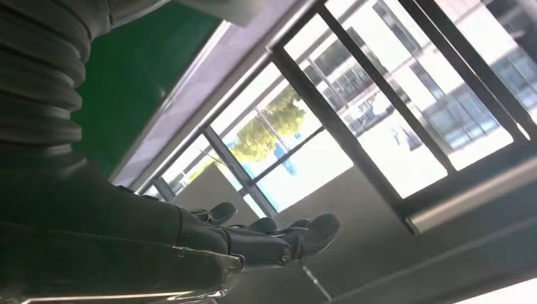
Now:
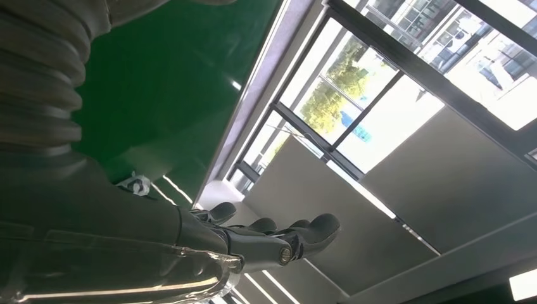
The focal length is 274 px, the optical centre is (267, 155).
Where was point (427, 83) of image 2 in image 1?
[342, 142]
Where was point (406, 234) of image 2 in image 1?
[304, 275]
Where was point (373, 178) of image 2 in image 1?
[286, 217]
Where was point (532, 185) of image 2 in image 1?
[407, 246]
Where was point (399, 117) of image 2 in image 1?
[316, 166]
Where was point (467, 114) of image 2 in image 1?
[369, 176]
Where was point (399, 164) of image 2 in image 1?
[309, 210]
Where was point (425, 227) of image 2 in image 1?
[322, 272]
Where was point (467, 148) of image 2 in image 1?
[365, 206]
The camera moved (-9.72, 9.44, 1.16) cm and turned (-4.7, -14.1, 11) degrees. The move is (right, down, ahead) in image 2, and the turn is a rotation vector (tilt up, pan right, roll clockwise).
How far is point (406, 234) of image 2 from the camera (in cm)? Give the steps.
Match in image 1: (304, 275)
Lens distortion: small
With the camera's turn undone = (304, 275) rotated by (4.7, 14.1, -11) degrees = (396, 241)
Parallax in x = 396 − 406 = -10 px
Pixels from centre = 396 − 267 = 129 px
Depth = (focal length × move right − pixels from centre × move ahead) / parallax = (274 × (-9.72) − 129 × 1.16) / (-10) = (-2663.28 − 149.64) / (-10) = -2812.92 / (-10) = 281.3 cm
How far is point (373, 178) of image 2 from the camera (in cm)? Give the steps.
Match in image 1: (286, 217)
Lens distortion: small
With the camera's turn undone = (286, 217) rotated by (4.7, 14.1, -11) degrees = (365, 185)
Parallax in x = 365 − 373 = -8 px, too small to triangulate
Estimated depth ≈ 276.2 cm
